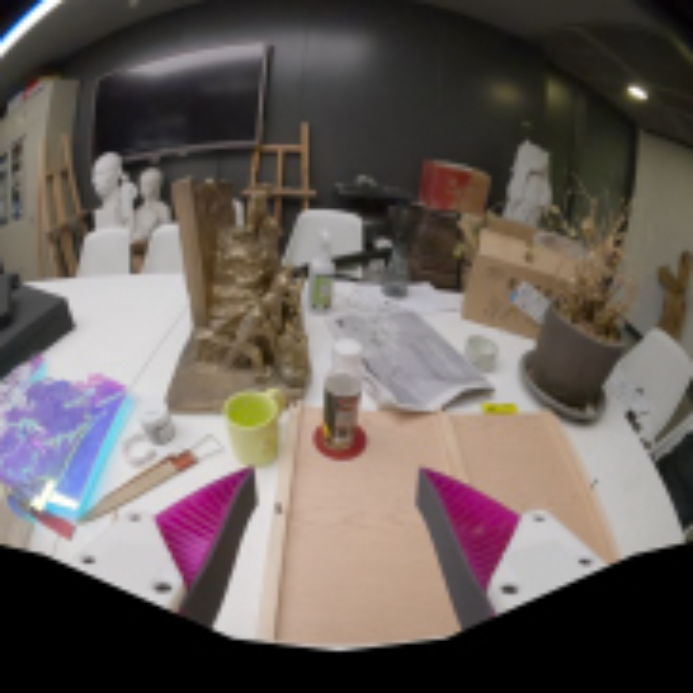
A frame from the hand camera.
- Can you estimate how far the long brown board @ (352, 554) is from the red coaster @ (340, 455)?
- About 16.9 cm, straight-line.
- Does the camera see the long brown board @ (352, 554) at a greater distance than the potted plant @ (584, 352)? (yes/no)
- No.
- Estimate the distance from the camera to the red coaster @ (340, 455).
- Approximately 50.8 cm.
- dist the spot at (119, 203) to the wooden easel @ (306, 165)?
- It comes to 137.1 cm.
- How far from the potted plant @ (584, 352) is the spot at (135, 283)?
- About 133.8 cm, straight-line.
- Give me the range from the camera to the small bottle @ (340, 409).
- Maybe 46.8 cm.
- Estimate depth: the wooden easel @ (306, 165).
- 205.9 cm from the camera.
